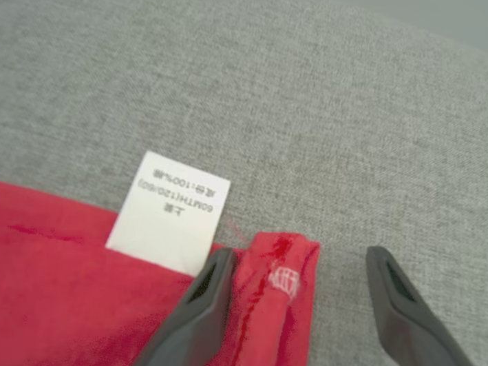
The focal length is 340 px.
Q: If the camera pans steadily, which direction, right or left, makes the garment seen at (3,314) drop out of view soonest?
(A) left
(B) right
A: B
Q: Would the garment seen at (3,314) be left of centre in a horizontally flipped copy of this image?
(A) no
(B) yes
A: A
